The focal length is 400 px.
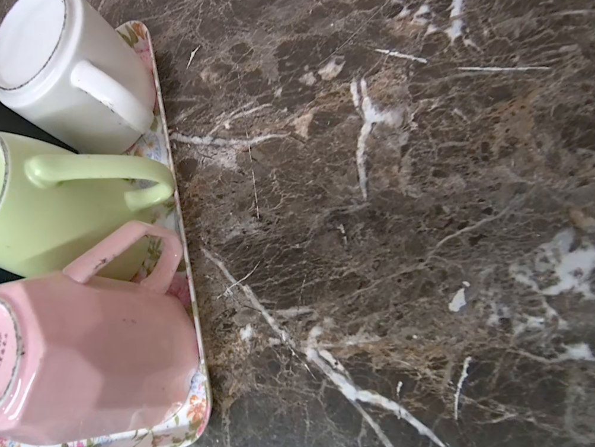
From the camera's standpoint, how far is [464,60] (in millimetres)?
242

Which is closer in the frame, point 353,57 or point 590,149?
point 590,149

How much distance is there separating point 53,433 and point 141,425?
0.061 metres

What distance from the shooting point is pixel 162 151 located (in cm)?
28.4

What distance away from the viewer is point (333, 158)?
0.814 feet

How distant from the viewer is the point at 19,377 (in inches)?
5.24

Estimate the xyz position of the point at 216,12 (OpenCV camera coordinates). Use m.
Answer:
(-0.064, -0.147, 0.306)

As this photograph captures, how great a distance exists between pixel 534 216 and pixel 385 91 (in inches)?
3.87

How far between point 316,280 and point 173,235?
0.088 meters

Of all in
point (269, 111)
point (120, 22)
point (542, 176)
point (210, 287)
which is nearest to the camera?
point (542, 176)

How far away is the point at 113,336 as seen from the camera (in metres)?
0.166

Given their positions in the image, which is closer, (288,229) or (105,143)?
(288,229)

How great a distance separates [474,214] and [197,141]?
0.177 metres

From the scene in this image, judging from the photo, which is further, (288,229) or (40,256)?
(288,229)

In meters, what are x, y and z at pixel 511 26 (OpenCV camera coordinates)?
(0.106, -0.093, 0.240)

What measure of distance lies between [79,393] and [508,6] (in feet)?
0.913

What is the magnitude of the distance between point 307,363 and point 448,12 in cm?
19.8

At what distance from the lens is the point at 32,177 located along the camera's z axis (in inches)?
7.21

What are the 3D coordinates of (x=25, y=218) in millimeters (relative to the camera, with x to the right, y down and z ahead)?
(-139, -3, 181)

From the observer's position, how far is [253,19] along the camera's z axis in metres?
0.293

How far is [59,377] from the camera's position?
0.462 feet

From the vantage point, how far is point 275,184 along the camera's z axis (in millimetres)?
255

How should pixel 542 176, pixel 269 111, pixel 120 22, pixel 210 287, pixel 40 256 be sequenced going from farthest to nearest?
1. pixel 120 22
2. pixel 269 111
3. pixel 210 287
4. pixel 542 176
5. pixel 40 256
